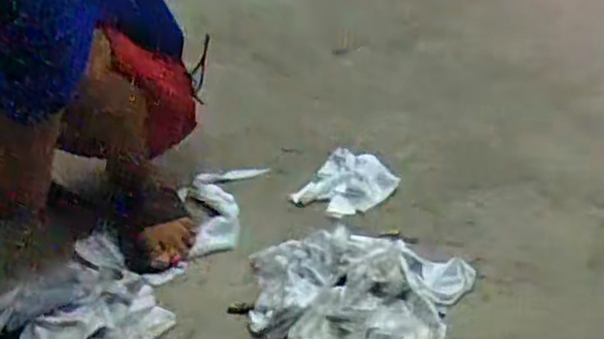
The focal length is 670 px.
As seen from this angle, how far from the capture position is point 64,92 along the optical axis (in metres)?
1.248

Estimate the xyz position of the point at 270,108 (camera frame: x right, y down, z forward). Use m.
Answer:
(-0.072, -0.141, 1.569)

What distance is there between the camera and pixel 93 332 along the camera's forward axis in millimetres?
1015

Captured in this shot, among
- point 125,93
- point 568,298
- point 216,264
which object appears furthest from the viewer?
point 125,93

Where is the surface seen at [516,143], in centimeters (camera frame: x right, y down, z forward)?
(40.8, -4.9, 126.1)

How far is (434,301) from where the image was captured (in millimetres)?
1000

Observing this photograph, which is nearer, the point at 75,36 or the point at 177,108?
the point at 75,36

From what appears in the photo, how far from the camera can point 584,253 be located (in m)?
1.091

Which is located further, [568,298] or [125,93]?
[125,93]

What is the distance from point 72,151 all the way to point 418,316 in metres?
0.704

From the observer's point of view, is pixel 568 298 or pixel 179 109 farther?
pixel 179 109

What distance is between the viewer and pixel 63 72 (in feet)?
3.980

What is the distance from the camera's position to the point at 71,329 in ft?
3.297

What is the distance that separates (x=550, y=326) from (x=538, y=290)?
2.96 inches

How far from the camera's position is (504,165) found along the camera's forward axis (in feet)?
4.114

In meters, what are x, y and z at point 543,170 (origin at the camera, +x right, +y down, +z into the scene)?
(0.449, 0.002, 1.231)

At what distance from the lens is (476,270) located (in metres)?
1.049

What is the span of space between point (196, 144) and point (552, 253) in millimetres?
757

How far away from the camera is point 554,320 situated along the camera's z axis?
96.6 cm

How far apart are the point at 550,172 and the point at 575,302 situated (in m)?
0.308

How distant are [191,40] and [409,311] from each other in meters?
1.692

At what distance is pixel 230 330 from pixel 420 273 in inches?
11.95

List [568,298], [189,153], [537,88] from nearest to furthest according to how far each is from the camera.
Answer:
[568,298], [189,153], [537,88]
